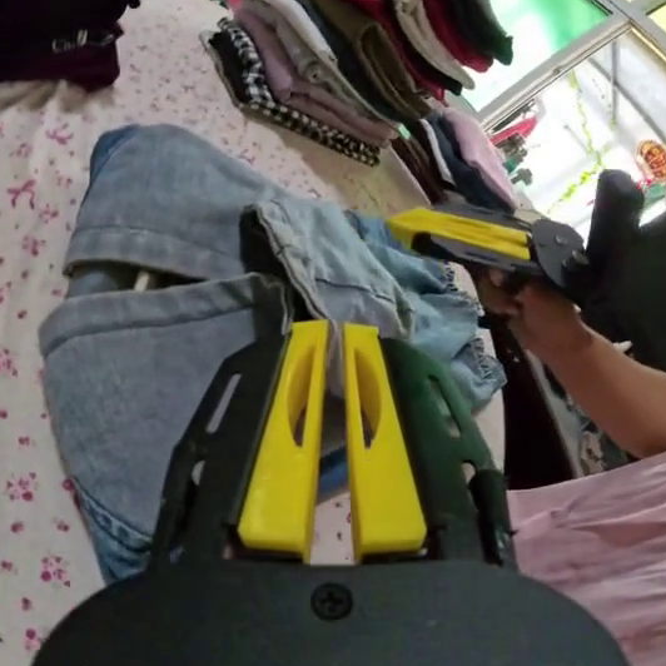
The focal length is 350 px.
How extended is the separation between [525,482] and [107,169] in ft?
3.49

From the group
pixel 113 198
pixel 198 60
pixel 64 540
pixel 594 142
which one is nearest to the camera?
pixel 64 540

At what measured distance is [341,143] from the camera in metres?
0.69

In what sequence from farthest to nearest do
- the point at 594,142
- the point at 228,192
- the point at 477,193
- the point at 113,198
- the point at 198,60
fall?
1. the point at 594,142
2. the point at 477,193
3. the point at 198,60
4. the point at 228,192
5. the point at 113,198

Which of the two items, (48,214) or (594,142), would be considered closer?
(48,214)

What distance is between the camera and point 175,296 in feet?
0.70

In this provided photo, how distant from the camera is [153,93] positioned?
387 mm

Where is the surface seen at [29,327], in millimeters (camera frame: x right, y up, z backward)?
(-217, 3, -197)

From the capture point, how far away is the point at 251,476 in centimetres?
7.2

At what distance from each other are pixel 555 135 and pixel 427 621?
4.79 meters

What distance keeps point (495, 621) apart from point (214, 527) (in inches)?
2.11

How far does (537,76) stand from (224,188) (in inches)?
77.71

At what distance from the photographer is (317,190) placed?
0.55 m

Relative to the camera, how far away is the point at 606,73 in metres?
2.48

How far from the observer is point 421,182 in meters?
1.01

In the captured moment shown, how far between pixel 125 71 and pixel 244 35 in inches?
11.46

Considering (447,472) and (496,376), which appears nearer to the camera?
(447,472)

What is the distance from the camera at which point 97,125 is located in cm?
30.1

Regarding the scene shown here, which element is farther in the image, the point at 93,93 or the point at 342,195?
the point at 342,195

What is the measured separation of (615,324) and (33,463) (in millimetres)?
1536

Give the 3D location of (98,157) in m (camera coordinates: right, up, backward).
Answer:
(-0.192, 0.143, -0.229)

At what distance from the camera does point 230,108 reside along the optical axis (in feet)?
1.63

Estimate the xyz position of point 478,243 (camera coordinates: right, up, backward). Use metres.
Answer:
(0.111, 0.068, -0.249)
